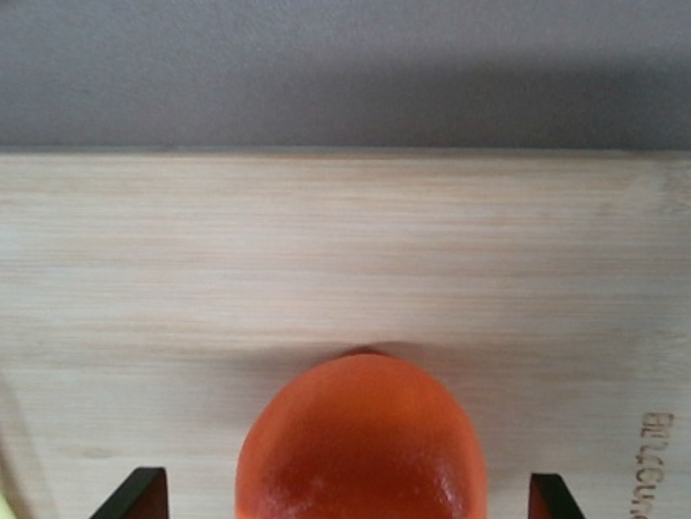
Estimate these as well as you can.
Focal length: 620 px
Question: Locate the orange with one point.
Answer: [359, 481]

